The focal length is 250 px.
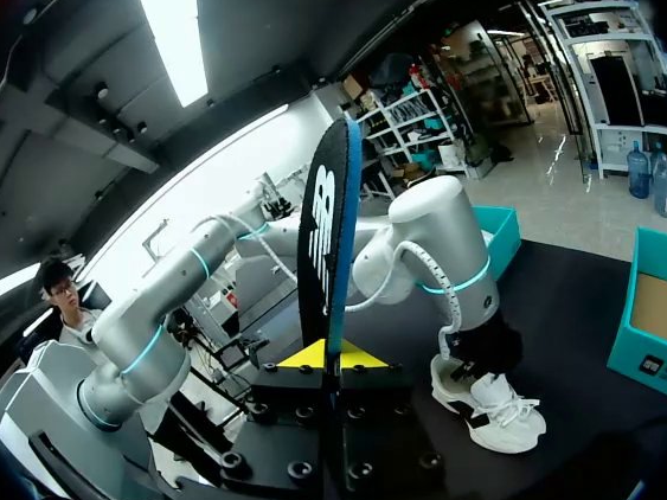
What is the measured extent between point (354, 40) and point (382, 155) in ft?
7.654

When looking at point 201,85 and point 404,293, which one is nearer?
point 404,293

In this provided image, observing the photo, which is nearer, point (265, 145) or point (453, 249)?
point (453, 249)

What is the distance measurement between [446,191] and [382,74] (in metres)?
3.637

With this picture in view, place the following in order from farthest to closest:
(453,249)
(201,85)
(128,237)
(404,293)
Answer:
(128,237)
(201,85)
(404,293)
(453,249)

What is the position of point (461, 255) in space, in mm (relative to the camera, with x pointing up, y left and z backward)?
(-6, -142, -252)

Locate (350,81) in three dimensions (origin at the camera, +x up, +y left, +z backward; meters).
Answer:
(3.341, -0.328, -4.108)

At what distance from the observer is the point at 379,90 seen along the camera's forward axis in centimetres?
338.1

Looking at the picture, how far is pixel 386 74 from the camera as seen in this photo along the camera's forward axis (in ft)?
9.123

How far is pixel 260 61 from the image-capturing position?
3.314 meters

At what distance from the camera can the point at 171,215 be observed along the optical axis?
12.904ft

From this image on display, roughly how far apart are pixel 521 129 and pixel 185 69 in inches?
215.62

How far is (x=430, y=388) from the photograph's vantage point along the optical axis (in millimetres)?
486

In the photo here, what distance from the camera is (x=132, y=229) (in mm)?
3667

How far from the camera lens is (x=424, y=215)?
24.6 centimetres

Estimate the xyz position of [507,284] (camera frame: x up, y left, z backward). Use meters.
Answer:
(-0.100, -0.495, -0.579)

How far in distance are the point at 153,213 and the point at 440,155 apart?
17.109ft

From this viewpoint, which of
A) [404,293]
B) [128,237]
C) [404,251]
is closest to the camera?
[404,251]

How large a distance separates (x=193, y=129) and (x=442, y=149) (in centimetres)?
441.7

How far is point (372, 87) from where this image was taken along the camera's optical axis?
339.6 cm

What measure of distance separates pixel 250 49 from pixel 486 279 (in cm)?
429.1

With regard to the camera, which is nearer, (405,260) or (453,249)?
(453,249)

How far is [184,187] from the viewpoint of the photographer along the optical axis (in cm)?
396.6
